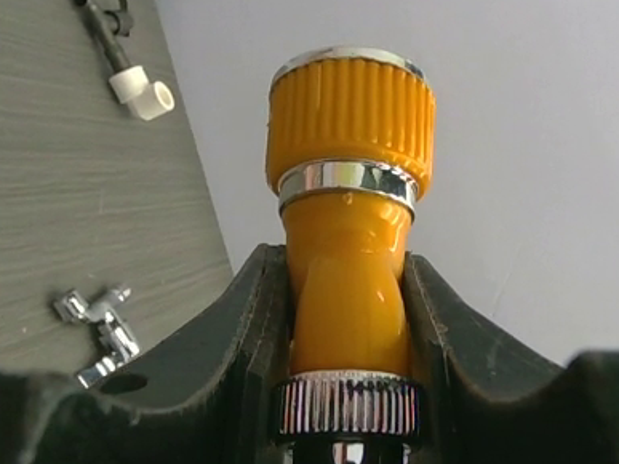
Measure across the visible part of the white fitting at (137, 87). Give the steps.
Actual span ≈ 5.8 cm
Endpoints: (122, 72), (162, 112)
Apparent span = √((162 - 122)² + (112 - 72)²) = 57 px
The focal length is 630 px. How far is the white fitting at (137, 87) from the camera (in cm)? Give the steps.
Depth = focal length · actual span / apparent span = 630 · 5.8 / 57 = 64.1 cm
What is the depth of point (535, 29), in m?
0.793
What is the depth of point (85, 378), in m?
0.503
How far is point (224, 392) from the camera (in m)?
0.072
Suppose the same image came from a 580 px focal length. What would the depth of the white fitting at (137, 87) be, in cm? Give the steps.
Depth = focal length · actual span / apparent span = 580 · 5.8 / 57 = 59.0 cm
